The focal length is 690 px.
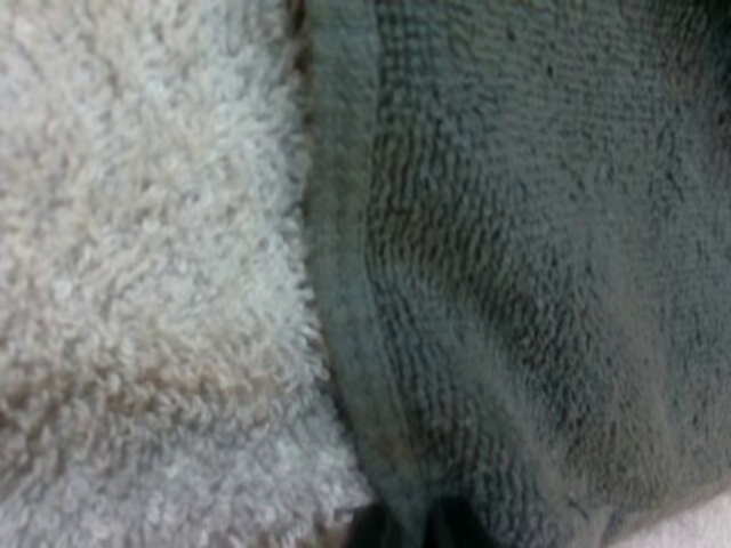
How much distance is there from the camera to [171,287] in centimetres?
9.4

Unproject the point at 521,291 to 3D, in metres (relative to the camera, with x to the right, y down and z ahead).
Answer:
(0.023, 0.001, 0.115)

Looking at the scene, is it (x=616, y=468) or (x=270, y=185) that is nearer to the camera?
(x=270, y=185)

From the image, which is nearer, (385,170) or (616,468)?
(385,170)

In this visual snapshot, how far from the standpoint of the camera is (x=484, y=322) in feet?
0.37

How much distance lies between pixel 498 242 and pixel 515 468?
0.04 metres

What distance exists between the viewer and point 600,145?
0.419 feet

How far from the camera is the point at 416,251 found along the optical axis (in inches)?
4.02

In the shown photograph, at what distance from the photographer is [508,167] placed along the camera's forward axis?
10.9 cm

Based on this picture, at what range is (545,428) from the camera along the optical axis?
0.12 m

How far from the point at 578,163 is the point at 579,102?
0.01m

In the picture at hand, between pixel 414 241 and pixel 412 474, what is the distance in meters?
0.04

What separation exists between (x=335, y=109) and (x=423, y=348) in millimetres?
37

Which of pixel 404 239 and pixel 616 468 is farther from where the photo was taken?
pixel 616 468

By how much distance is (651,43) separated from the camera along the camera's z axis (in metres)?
0.13

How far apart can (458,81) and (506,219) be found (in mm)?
23

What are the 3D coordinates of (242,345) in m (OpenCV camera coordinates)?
(-0.018, 0.008, 0.091)

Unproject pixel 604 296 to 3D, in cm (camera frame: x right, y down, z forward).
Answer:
(4.1, 0.2, 12.9)

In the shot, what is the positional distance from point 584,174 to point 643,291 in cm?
3.2

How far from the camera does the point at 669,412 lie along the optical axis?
5.97 inches

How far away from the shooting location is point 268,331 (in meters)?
0.09
